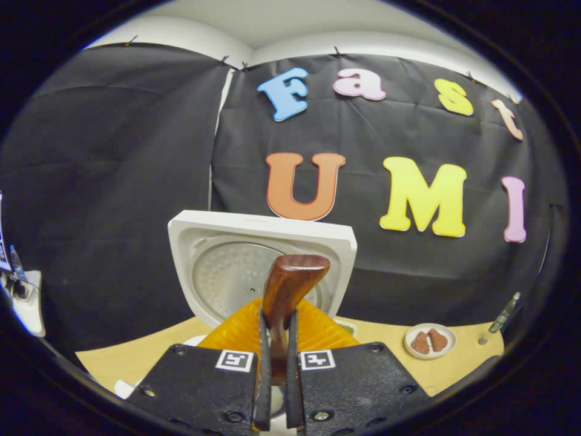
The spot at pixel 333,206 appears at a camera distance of 0.69 meters.
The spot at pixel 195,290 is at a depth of 0.21 meters.
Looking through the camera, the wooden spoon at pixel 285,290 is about 0.09 meters away.
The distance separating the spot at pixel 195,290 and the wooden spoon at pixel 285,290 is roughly 0.18 meters.
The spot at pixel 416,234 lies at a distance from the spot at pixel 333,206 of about 0.34 meters.
